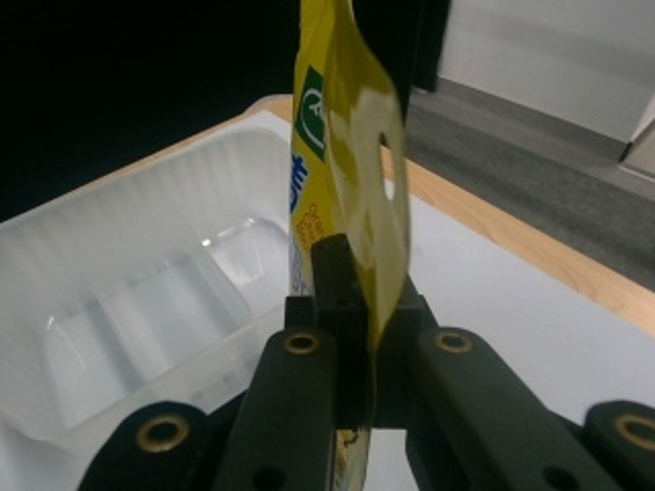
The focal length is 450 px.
What's the camera's distance to the point at column 606, row 88? In m, please.
1.43 m.
What's the camera's distance to the point at column 529, row 142? In m, please.
1.63 m.
What's the camera's distance to the point at column 430, row 64? In m, please.
1.85 m.
